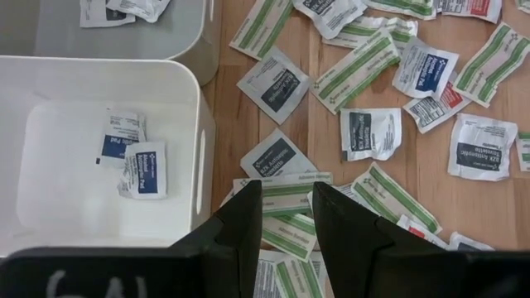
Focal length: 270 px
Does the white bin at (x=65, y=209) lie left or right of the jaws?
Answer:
left
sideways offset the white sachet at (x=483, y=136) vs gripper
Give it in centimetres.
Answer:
Best guess: 18.1cm to the right.
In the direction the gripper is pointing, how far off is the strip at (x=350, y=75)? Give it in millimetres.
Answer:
159mm more.
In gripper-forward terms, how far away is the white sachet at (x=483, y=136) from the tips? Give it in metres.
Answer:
I'd say 0.130m.
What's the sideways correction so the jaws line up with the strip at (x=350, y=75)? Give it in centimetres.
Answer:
6.6cm to the right, more or less.
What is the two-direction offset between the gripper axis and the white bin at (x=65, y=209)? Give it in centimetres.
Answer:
Move the gripper 19.2cm to the left and 7.6cm down.
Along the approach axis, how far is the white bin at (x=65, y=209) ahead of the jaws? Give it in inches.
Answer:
Roughly 4.3in.
